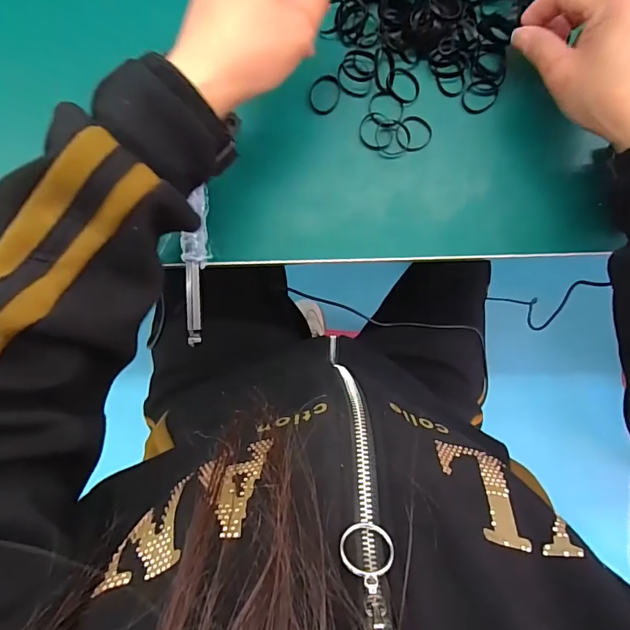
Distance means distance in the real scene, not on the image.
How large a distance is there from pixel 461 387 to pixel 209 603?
432mm

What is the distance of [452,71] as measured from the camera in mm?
339

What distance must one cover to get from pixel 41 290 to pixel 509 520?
0.24 m

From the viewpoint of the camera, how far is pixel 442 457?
0.22 m

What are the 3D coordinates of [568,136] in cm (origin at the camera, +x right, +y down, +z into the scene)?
(19.6, -13.8, 33.2)

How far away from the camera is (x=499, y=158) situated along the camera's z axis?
1.124ft

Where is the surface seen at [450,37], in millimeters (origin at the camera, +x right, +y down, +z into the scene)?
(102, -208, 328)

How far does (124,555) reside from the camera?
0.625 feet

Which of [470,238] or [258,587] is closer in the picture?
[258,587]

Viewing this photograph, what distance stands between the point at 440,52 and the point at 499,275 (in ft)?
1.30

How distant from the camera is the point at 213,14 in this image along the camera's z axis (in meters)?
0.23

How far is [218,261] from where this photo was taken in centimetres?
35.5

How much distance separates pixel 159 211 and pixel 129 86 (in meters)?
0.06

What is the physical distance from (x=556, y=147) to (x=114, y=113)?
311 mm

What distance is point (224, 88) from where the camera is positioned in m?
0.23

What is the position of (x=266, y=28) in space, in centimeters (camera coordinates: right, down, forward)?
(-2.4, -14.6, 22.9)

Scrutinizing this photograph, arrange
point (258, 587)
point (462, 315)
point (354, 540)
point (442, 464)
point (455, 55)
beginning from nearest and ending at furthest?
point (258, 587) → point (354, 540) → point (442, 464) → point (455, 55) → point (462, 315)

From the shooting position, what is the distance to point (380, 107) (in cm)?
34.2

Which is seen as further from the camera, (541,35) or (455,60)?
(455,60)

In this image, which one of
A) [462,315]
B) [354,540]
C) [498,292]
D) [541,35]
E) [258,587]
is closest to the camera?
[258,587]

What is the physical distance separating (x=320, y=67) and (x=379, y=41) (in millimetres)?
50

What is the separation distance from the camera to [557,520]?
197mm
